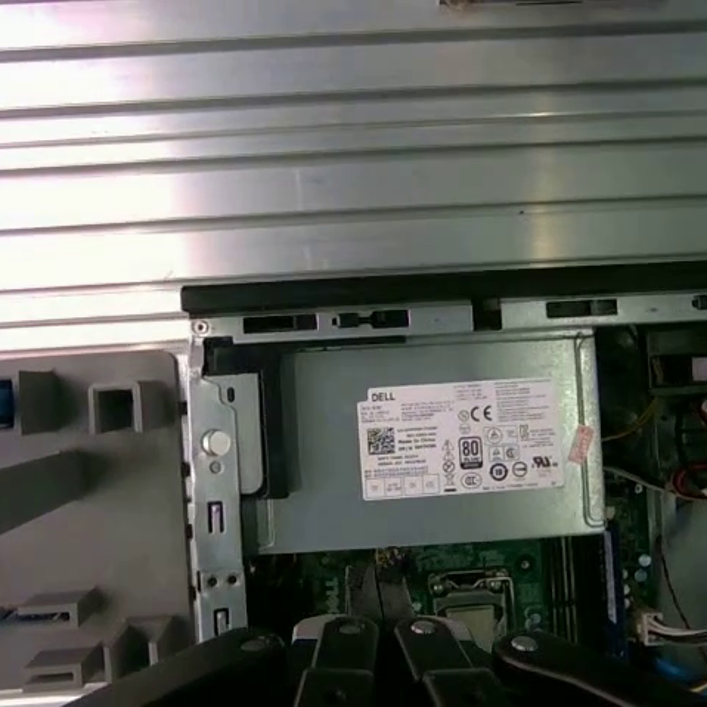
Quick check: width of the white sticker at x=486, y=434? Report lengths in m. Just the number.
0.041
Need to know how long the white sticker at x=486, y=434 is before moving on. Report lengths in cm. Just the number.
7.6
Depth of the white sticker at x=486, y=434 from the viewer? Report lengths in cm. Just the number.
22.2
